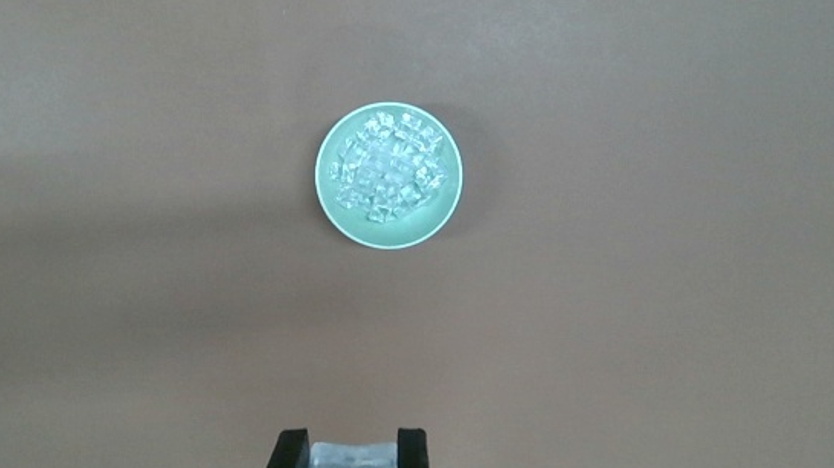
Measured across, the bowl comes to 135mm.
